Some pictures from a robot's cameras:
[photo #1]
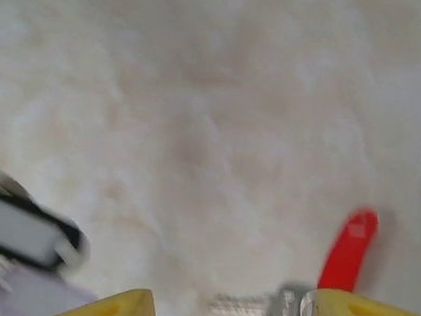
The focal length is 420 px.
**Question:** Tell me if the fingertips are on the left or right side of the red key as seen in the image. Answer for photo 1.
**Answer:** left

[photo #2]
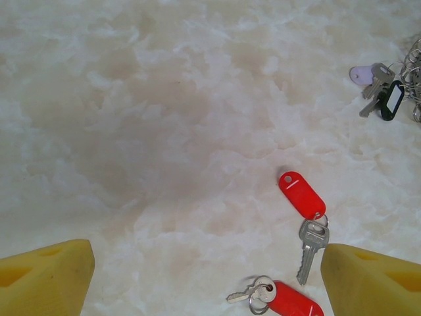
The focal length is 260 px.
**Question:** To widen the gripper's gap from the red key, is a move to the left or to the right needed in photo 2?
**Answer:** left

